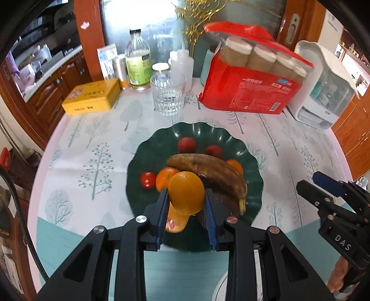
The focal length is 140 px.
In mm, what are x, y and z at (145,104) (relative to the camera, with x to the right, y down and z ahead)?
(-106, -143, 358)

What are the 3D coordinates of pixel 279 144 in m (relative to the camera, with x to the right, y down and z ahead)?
(0.252, -0.034, 0.317)

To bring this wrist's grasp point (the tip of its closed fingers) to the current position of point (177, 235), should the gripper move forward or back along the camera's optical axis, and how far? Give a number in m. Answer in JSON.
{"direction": "forward", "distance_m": 0.063}

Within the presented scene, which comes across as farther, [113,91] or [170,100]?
[113,91]

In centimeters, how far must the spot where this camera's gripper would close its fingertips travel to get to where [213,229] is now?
6.2

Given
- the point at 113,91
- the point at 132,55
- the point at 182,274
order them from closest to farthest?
the point at 182,274 < the point at 132,55 < the point at 113,91

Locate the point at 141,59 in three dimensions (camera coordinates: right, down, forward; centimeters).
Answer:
(-11.5, -26.1, 30.6)

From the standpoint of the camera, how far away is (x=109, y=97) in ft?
1.055

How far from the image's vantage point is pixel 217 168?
199 mm

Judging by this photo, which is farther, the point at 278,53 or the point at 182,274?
the point at 278,53

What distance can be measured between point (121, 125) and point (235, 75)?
0.931 ft

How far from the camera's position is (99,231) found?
0.059m

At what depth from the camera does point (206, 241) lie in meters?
0.190

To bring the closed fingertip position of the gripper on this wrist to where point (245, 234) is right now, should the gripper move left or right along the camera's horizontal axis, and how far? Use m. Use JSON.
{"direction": "right", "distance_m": 0.032}

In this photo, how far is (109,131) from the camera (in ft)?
1.002

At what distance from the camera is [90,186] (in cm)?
23.3

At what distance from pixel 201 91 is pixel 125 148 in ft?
0.925

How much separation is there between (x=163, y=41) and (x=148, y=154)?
390 mm

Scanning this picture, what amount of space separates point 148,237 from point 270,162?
315 mm

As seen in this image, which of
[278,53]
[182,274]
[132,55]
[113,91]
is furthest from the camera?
[113,91]

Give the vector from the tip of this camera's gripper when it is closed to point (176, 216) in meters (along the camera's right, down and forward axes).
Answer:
(-0.010, 0.043, 0.046)

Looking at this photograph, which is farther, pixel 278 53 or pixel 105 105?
pixel 105 105

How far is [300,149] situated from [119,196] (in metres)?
0.474

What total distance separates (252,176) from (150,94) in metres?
0.349

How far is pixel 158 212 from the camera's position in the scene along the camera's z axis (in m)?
0.082

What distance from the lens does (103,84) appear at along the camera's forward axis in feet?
1.108

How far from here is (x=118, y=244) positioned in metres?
0.061
